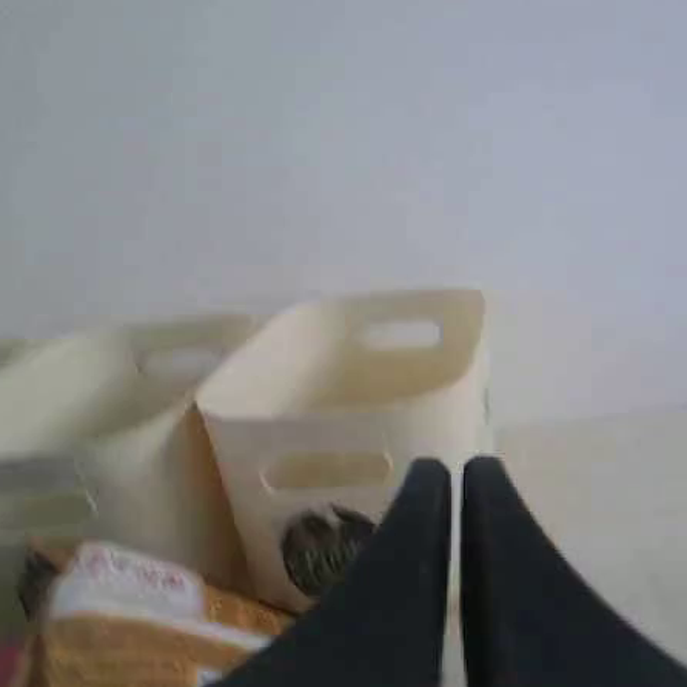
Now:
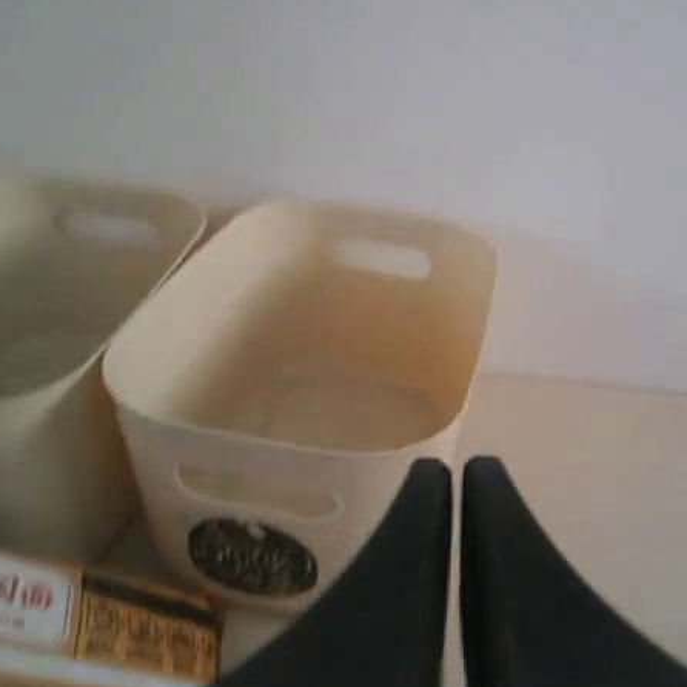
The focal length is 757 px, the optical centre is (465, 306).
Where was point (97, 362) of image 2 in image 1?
[192, 407]
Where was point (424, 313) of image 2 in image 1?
[440, 374]
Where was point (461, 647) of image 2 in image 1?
on the gripper
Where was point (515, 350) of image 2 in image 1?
[525, 397]
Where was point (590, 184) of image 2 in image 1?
[545, 236]
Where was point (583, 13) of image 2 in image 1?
[502, 110]
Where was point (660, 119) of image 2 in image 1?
[581, 173]
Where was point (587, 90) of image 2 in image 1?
[521, 164]
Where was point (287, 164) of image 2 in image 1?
[309, 276]
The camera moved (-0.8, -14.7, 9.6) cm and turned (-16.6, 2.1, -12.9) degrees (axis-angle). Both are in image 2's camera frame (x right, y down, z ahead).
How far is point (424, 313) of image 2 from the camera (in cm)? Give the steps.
In image 1: (440, 374)
Lens distortion: small
Without the rotation = (440, 374) rotated by (16.6, -2.1, 12.9) degrees = (422, 143)
Shift in y = 143 − 313 = -170 px
Pixels from centre = 143 − 306 = -163 px
Depth = (focal length × move down − pixels from centre × move ahead) ÷ shift = (757 × (-14.7) − (-163) × 9.6) ÷ (-170) = (-11127.9 − (-1564.8)) ÷ (-170) = -9563.1 ÷ (-170) = 56.3 cm
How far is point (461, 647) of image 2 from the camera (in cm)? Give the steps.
In image 1: it moves with the camera, so can't triangulate
Depth ≈ 10.1 cm
